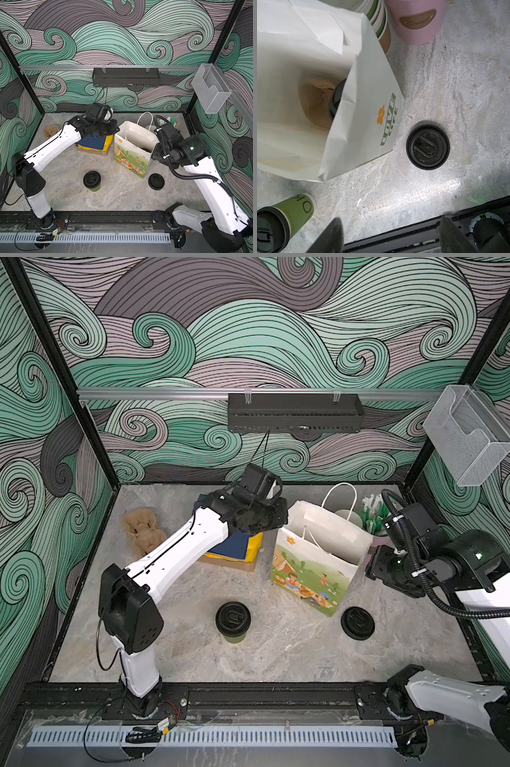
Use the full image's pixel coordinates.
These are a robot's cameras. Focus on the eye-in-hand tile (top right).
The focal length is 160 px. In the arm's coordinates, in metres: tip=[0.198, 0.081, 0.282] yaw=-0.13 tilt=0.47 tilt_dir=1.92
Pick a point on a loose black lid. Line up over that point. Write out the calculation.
Loose black lid: pixel (428, 147)
Where the gripper would land: (416, 152)
Offset right in the image ~ 0.024 m
Offset up in the image ~ 0.010 m
Image right, in the arm's axes = (cos(yaw), sin(yaw)) = (cos(-0.13), sin(-0.13)) = (0.992, -0.130)
Image up, in the arm's axes = (-sin(yaw), cos(yaw)) = (0.130, 0.992)
Move = offset right * image right + offset up * image up = 0.024 * (0.992, -0.130) + 0.010 * (0.130, 0.992) = (0.025, 0.007) m
Goal = tip + move = (0.198, 0.081) + (0.025, 0.007) = (0.223, 0.088) m
Length of the move = sqrt(0.025**2 + 0.007**2) = 0.026 m
Lined up to begin with (within 0.02 m)? 0.026 >= 0.02, so no
